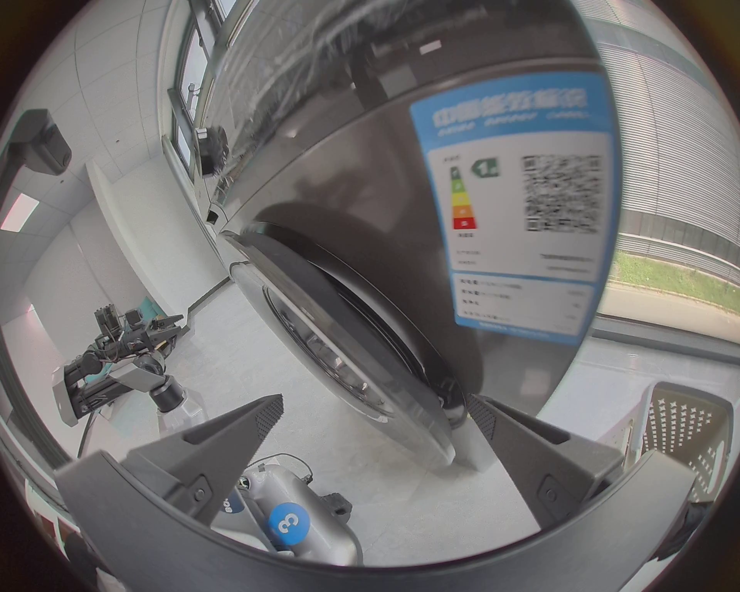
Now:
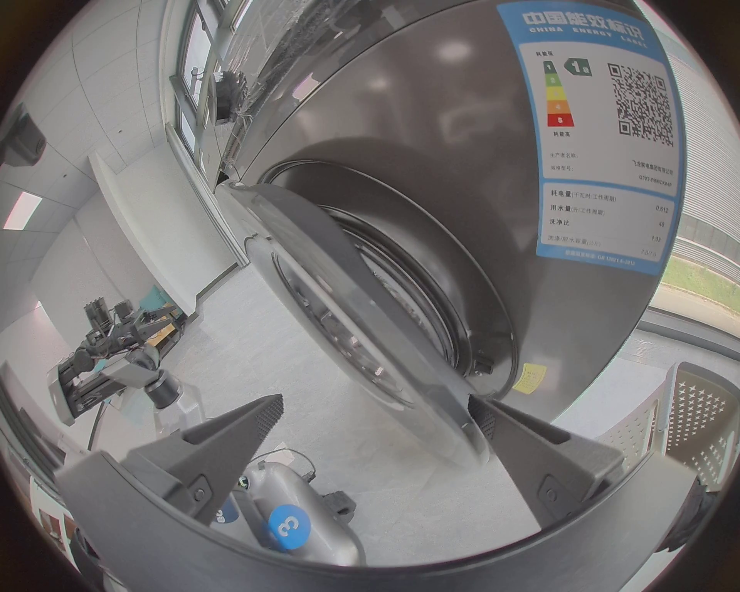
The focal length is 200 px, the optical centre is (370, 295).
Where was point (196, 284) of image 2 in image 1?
[188, 297]
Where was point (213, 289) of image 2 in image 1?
[204, 303]
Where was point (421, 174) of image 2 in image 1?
[361, 255]
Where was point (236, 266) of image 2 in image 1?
[228, 280]
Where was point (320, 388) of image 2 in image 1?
[309, 406]
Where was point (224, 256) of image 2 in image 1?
[216, 271]
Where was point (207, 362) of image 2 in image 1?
[198, 377]
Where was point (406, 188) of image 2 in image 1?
[353, 263]
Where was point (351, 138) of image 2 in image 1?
[309, 219]
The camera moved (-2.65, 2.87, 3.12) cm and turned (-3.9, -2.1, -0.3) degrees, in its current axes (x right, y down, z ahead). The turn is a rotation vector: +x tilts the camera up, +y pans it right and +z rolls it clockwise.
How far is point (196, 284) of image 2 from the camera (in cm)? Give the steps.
Match in image 1: (188, 297)
Lens distortion: too large to triangulate
Estimated depth ≈ 273.9 cm
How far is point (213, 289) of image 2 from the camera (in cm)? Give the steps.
Match in image 1: (204, 303)
Lens distortion: too large to triangulate
Estimated depth ≈ 290.0 cm
